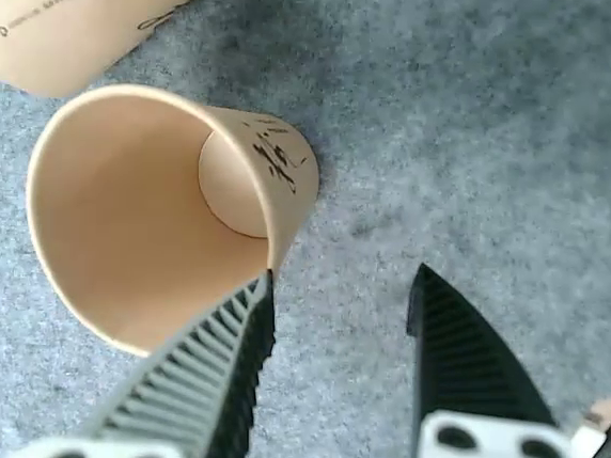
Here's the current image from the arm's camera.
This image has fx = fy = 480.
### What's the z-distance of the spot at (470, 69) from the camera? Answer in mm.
165 mm.

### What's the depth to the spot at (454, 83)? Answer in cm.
16.8 cm.

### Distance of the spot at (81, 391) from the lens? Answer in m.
0.227 m.

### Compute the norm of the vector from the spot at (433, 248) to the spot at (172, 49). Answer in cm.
12.2 cm.

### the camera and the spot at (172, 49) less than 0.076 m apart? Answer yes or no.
No.

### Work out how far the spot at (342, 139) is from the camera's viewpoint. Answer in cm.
17.8 cm.

